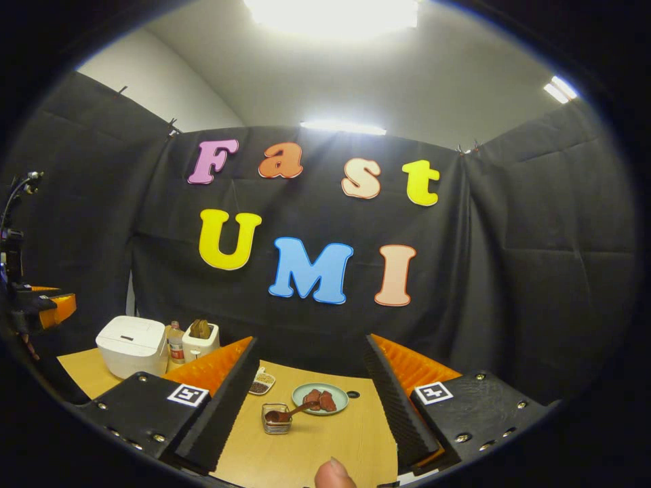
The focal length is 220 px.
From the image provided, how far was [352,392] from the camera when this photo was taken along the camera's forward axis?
64.9 centimetres

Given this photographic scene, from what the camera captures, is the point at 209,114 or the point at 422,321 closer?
the point at 422,321

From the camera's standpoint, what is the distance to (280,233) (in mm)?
970

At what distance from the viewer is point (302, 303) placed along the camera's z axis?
923 millimetres

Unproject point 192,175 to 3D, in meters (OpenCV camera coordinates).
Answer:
(-0.718, -0.432, 0.983)

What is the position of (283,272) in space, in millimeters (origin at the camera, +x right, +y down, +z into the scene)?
(-186, 141, 946)

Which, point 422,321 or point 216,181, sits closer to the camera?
point 422,321

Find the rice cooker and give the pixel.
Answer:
[132,346]

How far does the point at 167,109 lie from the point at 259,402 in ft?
9.45

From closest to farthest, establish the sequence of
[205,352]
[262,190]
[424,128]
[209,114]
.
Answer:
[205,352], [262,190], [209,114], [424,128]

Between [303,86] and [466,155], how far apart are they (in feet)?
7.20

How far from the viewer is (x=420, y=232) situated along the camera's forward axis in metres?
0.95

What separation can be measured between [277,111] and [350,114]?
1063 millimetres

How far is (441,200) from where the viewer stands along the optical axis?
96.8 cm

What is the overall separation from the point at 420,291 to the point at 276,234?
0.72 m

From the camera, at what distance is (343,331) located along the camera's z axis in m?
0.89

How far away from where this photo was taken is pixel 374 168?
39.77 inches

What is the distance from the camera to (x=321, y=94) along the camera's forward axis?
2.16 meters
